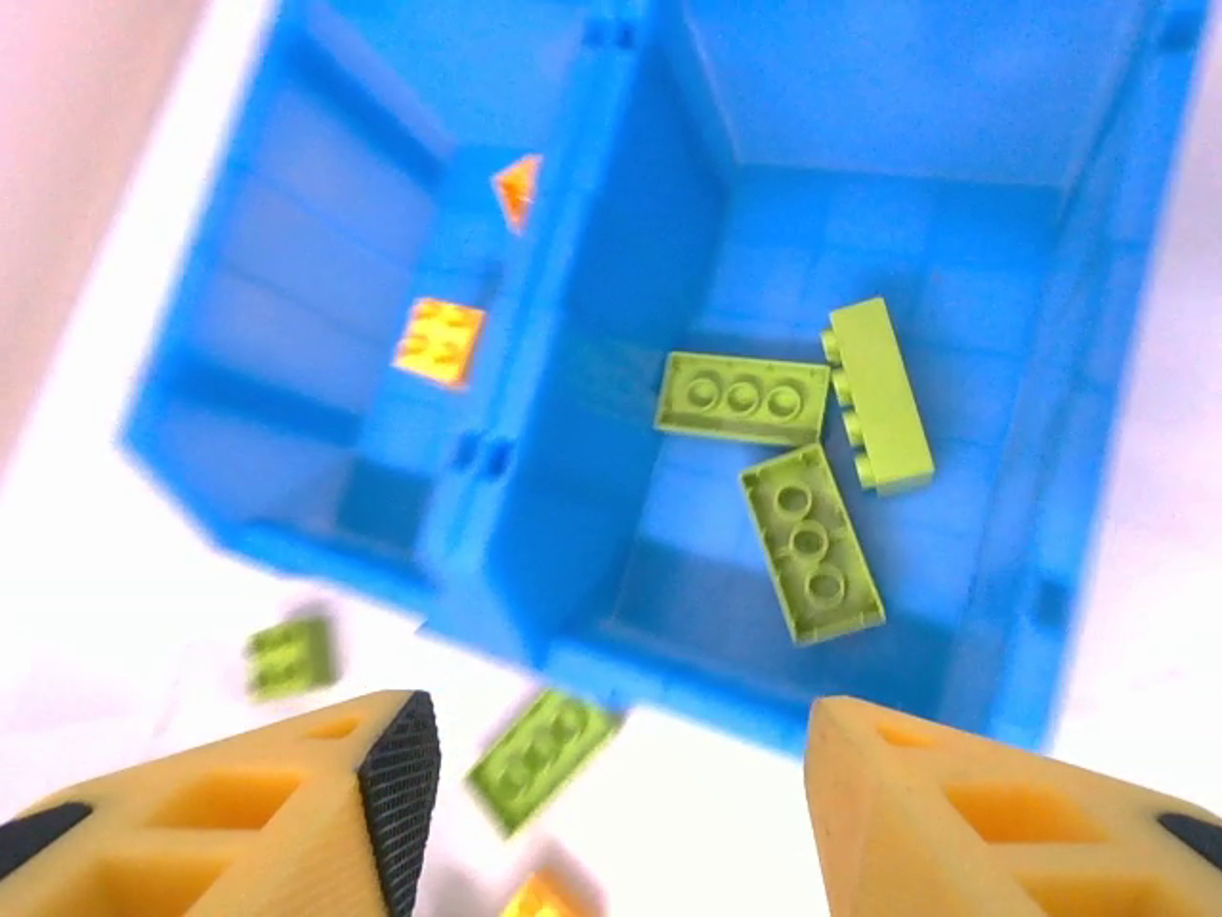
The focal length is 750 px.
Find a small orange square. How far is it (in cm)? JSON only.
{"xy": [434, 348], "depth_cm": 31.3}
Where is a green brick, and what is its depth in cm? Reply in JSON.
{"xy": [715, 396], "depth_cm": 29.2}
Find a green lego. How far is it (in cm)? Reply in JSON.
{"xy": [816, 562], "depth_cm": 26.2}
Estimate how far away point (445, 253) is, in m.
0.371
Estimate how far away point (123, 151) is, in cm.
55.2
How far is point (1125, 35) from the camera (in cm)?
20.4
